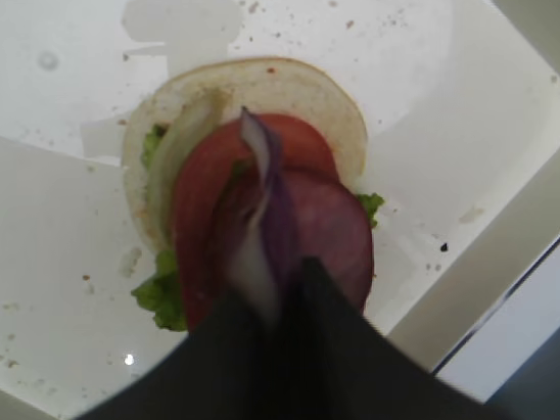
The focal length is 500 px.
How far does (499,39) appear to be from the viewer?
0.606ft

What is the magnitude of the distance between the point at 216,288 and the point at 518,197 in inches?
5.23

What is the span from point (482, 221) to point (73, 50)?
6.71 inches

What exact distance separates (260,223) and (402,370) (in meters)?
0.040

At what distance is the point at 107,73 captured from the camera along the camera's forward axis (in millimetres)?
167

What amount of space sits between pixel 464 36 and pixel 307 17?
0.060 meters

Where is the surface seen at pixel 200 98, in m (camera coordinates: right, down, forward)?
(-0.026, -0.036, 0.161)

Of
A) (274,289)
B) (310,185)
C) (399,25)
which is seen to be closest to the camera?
(274,289)

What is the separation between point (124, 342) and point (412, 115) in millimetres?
144

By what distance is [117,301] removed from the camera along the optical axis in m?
0.197

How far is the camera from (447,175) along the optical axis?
0.201 m

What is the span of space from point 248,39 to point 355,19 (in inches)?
1.51

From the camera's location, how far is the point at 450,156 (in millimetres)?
198

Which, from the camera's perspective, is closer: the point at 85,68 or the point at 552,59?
the point at 85,68

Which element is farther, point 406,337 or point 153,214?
point 406,337

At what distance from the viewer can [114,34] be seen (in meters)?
0.163

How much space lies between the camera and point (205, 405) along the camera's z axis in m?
0.063

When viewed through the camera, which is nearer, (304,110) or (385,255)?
(304,110)

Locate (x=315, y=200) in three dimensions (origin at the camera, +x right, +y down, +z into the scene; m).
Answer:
(0.011, -0.003, 0.157)

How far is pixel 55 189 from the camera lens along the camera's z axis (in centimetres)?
17.8

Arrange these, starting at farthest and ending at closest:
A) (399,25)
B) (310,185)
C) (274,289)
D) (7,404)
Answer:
(7,404), (399,25), (310,185), (274,289)

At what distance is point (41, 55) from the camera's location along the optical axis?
162 millimetres

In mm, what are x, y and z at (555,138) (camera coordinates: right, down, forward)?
(112, -29, 204)
